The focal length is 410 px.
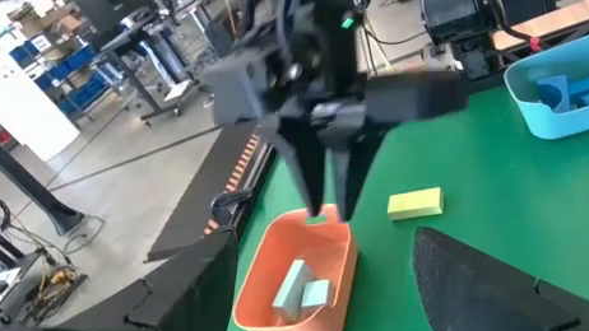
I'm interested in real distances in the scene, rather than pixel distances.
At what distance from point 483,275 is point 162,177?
3664 mm

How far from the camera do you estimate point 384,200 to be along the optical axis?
20.61 inches

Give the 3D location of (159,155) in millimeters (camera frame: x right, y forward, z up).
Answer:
(-1304, 3979, 92)

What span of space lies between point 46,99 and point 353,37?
571.1 centimetres

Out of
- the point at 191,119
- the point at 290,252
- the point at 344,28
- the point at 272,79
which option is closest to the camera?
the point at 272,79

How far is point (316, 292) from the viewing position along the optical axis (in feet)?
1.435

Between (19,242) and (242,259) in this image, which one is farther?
(19,242)

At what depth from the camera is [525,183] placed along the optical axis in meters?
0.432

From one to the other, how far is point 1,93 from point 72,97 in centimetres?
88.6

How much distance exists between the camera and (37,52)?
485.3 centimetres

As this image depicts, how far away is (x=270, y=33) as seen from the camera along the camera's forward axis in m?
0.259

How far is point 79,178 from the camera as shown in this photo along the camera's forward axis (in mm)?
4722

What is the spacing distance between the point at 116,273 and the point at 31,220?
204.3 centimetres

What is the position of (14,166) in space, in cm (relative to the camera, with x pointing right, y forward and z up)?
(-235.9, 341.7, -0.5)

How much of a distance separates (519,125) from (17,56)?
557.8 centimetres

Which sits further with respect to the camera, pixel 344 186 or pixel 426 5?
pixel 426 5

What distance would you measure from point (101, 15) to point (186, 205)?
2.289m

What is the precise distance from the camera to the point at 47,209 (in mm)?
3618

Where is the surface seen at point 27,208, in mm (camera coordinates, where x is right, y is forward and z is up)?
(-2798, 4244, -447)

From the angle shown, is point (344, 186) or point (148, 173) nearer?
point (344, 186)

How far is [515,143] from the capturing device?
1.593ft

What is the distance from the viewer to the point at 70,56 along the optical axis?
5.133m

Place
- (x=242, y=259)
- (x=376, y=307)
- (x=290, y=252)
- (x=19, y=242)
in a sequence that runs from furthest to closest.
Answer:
1. (x=19, y=242)
2. (x=242, y=259)
3. (x=290, y=252)
4. (x=376, y=307)
